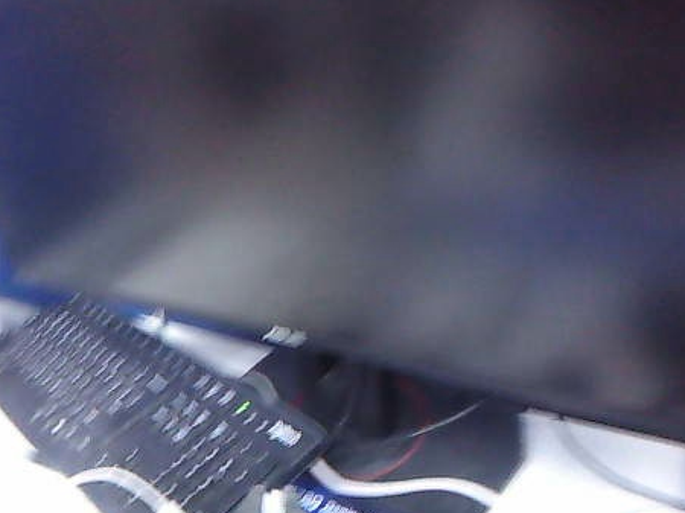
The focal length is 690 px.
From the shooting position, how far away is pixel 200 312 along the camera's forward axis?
52.1 centimetres

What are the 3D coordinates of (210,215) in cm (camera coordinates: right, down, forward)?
(-8.5, -2.7, 44.7)

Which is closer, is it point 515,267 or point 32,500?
point 515,267

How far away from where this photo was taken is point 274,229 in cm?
42.2

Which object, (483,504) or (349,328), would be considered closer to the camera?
(349,328)

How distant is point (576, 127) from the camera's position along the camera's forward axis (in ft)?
0.967

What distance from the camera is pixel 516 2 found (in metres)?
0.278

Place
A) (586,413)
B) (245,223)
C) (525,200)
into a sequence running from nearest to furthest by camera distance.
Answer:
(525,200)
(586,413)
(245,223)

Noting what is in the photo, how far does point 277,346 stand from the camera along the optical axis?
0.696 metres

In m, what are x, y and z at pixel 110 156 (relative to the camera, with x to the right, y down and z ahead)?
(-0.156, -0.068, 0.464)

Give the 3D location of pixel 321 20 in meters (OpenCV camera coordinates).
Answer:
(-0.010, -0.112, 0.324)

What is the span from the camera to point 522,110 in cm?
30.1

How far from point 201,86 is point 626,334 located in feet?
0.848

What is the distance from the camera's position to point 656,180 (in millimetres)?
291

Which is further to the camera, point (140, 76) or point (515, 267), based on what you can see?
point (140, 76)

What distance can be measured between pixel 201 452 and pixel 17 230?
0.805ft

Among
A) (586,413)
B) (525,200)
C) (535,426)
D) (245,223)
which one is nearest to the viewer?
(525,200)

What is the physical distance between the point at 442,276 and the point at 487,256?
0.106ft

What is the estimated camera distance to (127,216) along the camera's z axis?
1.623 feet

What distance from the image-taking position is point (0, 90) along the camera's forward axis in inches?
19.11

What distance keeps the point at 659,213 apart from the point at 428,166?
4.16 inches

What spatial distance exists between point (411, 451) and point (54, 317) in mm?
452

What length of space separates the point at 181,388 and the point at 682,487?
15.69 inches
